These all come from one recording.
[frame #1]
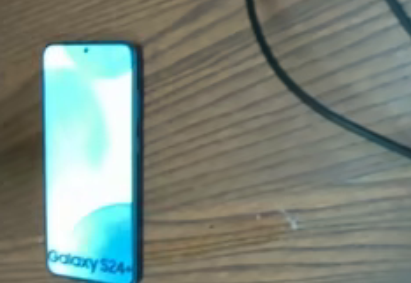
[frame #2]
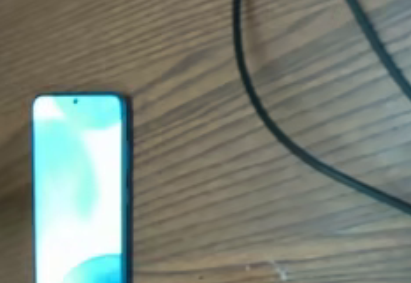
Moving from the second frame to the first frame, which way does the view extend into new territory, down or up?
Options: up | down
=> down
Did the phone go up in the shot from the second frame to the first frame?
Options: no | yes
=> yes
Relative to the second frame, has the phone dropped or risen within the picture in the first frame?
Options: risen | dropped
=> risen
